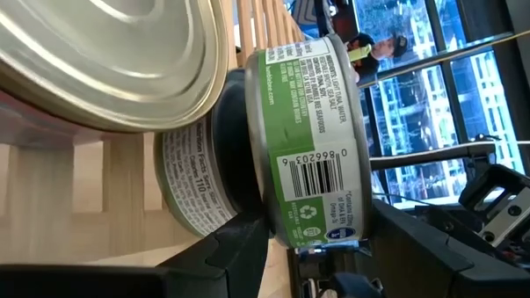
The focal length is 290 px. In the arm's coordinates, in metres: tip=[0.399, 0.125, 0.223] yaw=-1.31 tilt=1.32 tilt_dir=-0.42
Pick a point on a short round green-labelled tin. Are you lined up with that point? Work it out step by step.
Short round green-labelled tin: at (302, 144)
Where the gripper would land if lowered straight down: (191, 225)
Gap right in the picture ≈ -0.031 m (as if seen from straight overhead; perspective puts the point's pixel right of the landing spot)
Gap up in the picture ≈ 0.010 m
Picture right, in the arm's axes = (cos(yaw), sin(yaw)) = (cos(-1.31), sin(-1.31)) = (0.258, -0.966)
Picture up, in the arm's axes = (-sin(yaw), cos(yaw)) = (0.966, 0.258)
Move = gap right × picture right + gap up × picture up = -0.031 × (0.258, -0.966) + 0.010 × (0.966, 0.258) = (0.002, 0.033) m
Goal = tip + move = (0.399, 0.125) + (0.002, 0.033) = (0.401, 0.158) m
Distance to move = √(0.002² + 0.033²) = 0.033 m
Lined up (within 0.02 m)? 0.033 ≥ 0.02, so no
